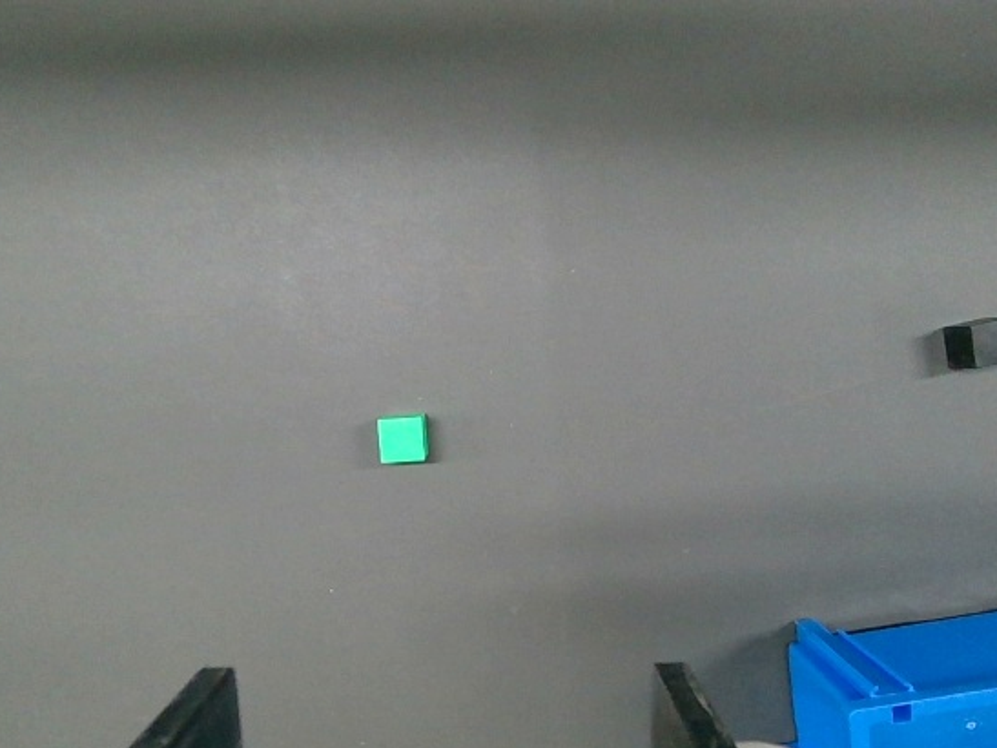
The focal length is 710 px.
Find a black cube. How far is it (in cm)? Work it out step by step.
Pixel: (977, 345)
Opposite edges: (977, 320), (984, 367)
Apparent size = √((984 - 977)² + (367 - 320)²) = 48 px
Real size ≈ 3.9 cm
Depth = focal length × real size / apparent size = 710 × 3.9 / 48 = 57.7 cm
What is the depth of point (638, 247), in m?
0.582
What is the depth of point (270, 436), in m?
0.600
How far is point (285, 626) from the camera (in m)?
0.620
